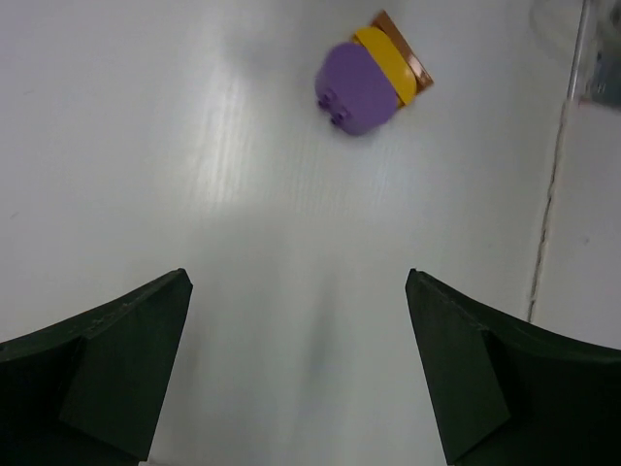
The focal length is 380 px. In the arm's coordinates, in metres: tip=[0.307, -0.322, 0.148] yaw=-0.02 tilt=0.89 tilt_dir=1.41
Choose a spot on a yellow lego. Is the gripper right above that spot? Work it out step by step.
Yellow lego: pixel (389, 60)
Spot straight below the gripper: (272, 259)
Error right in the picture ≈ 0.080 m
Error up in the picture ≈ 0.142 m
Picture right, in the arm's axes = (cos(yaw), sin(yaw)) = (cos(-0.02), sin(-0.02)) = (1.000, -0.020)
Picture up, in the arm's axes = (-sin(yaw), cos(yaw)) = (0.020, 1.000)
Move = error right · picture right + error up · picture up = 0.080 · (1.000, -0.020) + 0.142 · (0.020, 1.000) = (0.083, 0.140) m
New position = tip + move = (0.307, -0.322) + (0.083, 0.140) = (0.390, -0.182) m
Distance to move = √(0.083² + 0.140²) = 0.163 m
Lined up (within 0.02 m)? 0.163 ≥ 0.02, so no
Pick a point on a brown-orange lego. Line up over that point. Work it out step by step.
Brown-orange lego: pixel (412, 60)
Spot straight below the gripper: (272, 259)
Error right in the picture ≈ 0.098 m
Error up in the picture ≈ 0.143 m
Picture right, in the arm's axes = (cos(yaw), sin(yaw)) = (cos(-0.02), sin(-0.02)) = (1.000, -0.020)
Picture up, in the arm's axes = (-sin(yaw), cos(yaw)) = (0.020, 1.000)
Move = error right · picture right + error up · picture up = 0.098 · (1.000, -0.020) + 0.143 · (0.020, 1.000) = (0.101, 0.141) m
New position = tip + move = (0.307, -0.322) + (0.101, 0.141) = (0.408, -0.181) m
Distance to move = √(0.101² + 0.141²) = 0.173 m
Lined up to begin with (within 0.02 m)? 0.173 ≥ 0.02, so no
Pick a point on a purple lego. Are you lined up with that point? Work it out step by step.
Purple lego: pixel (354, 89)
Spot straight below the gripper: (272, 259)
Error right in the picture ≈ 0.055 m
Error up in the picture ≈ 0.119 m
Picture right, in the arm's axes = (cos(yaw), sin(yaw)) = (cos(-0.02), sin(-0.02)) = (1.000, -0.020)
Picture up, in the arm's axes = (-sin(yaw), cos(yaw)) = (0.020, 1.000)
Move = error right · picture right + error up · picture up = 0.055 · (1.000, -0.020) + 0.119 · (0.020, 1.000) = (0.057, 0.118) m
New position = tip + move = (0.307, -0.322) + (0.057, 0.118) = (0.364, -0.204) m
Distance to move = √(0.057² + 0.118²) = 0.131 m
Lined up (within 0.02 m)? 0.131 ≥ 0.02, so no
